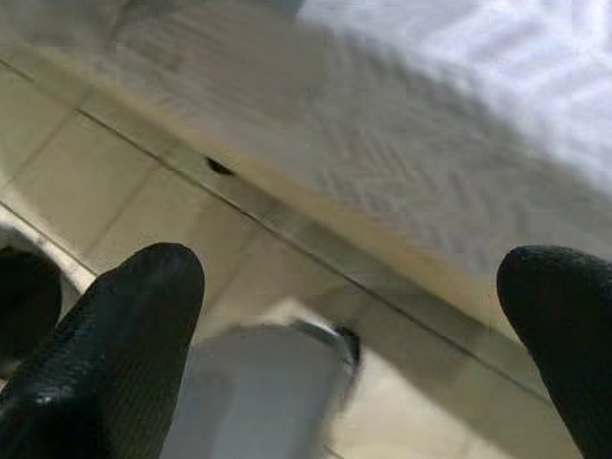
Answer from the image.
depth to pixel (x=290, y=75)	0.342 meters
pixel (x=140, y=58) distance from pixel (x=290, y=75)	0.176 meters
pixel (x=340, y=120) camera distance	0.348 meters
